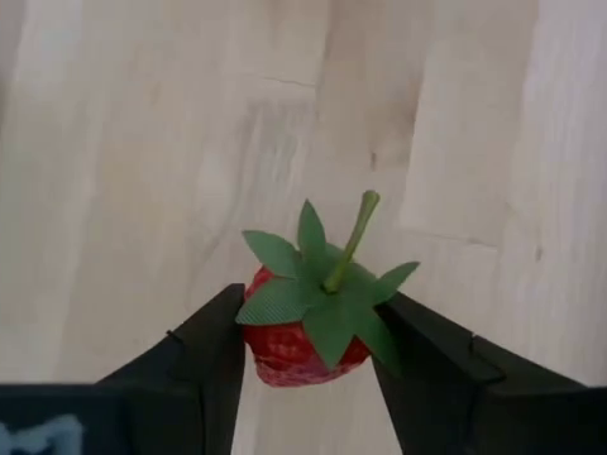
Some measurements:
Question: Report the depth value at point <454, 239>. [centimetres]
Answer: 19.4 centimetres

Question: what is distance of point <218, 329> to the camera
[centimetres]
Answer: 7.5 centimetres

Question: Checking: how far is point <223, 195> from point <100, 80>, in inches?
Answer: 3.1 inches

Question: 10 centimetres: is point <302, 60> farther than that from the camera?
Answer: yes

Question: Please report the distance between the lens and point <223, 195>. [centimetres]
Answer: 18.4 centimetres

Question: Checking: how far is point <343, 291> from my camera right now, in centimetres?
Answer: 9.0 centimetres

